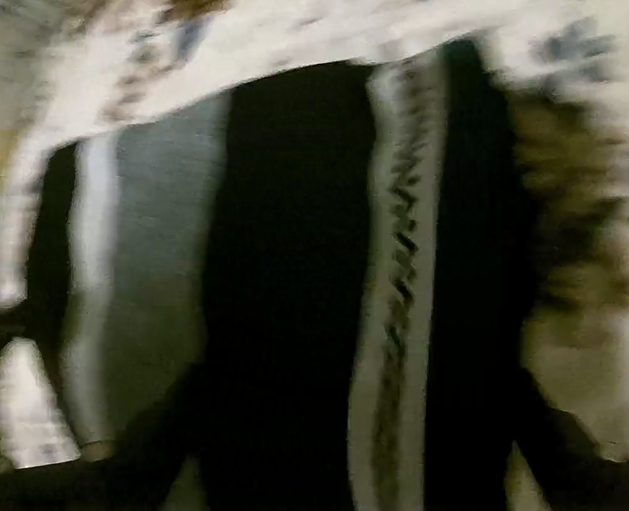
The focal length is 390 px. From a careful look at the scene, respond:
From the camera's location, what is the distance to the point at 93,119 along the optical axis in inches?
7.68

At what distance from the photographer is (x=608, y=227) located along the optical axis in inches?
3.05

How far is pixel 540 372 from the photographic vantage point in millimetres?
82

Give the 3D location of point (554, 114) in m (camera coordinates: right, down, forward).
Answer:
(0.067, -0.041, 0.088)

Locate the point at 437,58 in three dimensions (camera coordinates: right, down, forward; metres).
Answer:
(0.038, -0.064, 0.108)

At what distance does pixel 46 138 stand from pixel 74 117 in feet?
0.152

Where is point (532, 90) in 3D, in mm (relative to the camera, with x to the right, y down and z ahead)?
(62, -49, 91)

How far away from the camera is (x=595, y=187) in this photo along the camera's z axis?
0.263 feet

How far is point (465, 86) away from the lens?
0.335ft

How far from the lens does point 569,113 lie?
0.279 ft

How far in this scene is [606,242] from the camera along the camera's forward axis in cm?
7.7

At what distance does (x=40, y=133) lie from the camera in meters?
0.239

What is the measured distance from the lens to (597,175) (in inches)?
3.14
